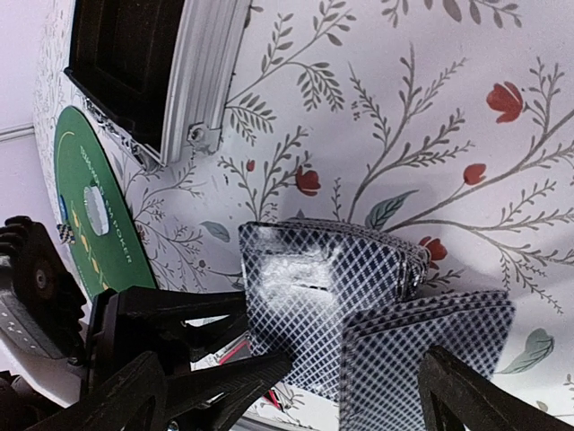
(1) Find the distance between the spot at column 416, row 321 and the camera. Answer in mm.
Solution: Estimated at 85 mm.
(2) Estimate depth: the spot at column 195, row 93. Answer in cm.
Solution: Around 12.3 cm.
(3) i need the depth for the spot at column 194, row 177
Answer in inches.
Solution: It's about 6.9 in away.
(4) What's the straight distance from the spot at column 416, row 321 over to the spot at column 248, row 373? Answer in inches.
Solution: Roughly 2.9 in.
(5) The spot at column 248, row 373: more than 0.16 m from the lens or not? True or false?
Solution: false
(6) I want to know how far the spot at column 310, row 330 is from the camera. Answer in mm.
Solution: 113 mm from the camera.
